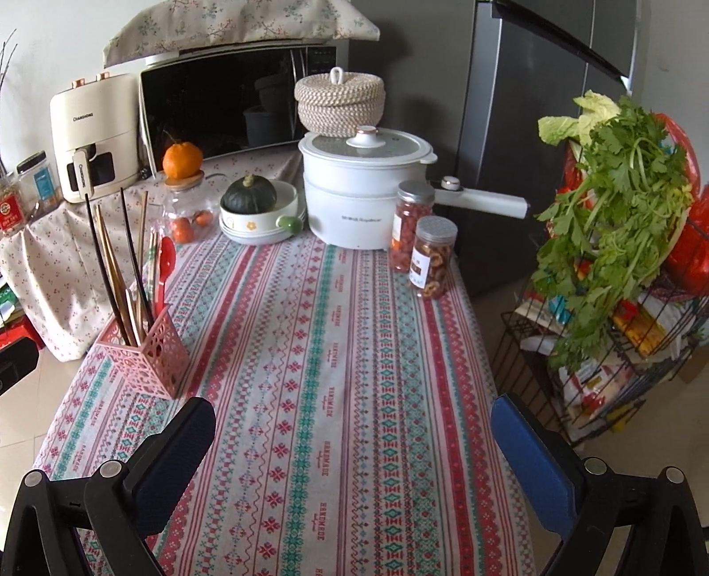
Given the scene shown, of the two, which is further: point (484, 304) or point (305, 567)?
point (484, 304)

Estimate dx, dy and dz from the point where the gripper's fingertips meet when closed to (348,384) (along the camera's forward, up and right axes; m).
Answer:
(0.262, -0.071, -0.010)

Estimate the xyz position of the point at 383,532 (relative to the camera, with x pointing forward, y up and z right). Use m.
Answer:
(0.250, -0.223, 0.026)

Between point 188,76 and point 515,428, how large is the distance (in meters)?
0.772

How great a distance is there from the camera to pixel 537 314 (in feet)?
1.783

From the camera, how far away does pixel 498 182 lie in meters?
0.704

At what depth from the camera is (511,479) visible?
288mm

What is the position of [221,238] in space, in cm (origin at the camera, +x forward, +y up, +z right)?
(62.1, 12.2, -27.7)

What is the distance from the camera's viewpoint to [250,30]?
48.7cm

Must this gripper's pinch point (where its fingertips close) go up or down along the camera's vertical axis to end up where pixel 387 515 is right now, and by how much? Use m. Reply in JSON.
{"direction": "down", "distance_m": 0.175}

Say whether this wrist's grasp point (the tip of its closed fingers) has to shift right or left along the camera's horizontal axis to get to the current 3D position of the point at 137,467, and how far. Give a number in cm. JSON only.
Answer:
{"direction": "left", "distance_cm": 5.8}

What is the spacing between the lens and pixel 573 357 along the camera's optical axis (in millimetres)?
312

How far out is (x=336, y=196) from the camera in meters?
0.522

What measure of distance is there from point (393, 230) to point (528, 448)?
1.562ft

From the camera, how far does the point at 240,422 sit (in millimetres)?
341

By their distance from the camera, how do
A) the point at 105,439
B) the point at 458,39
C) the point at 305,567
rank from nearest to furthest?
the point at 305,567 → the point at 105,439 → the point at 458,39

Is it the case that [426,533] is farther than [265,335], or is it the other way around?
[265,335]

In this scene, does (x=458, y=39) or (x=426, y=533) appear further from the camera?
(x=458, y=39)

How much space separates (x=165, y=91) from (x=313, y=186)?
40.9cm

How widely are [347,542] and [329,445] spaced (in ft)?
0.365

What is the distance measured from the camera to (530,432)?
0.268ft

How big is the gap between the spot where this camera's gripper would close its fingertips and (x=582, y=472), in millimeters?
91

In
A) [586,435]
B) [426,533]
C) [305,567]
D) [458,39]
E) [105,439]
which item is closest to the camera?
[305,567]

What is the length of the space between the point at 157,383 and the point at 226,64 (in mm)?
642

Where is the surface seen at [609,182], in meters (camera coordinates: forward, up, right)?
(0.197, 0.096, 0.212)

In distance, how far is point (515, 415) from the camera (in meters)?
0.091

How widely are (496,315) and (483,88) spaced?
64.6cm
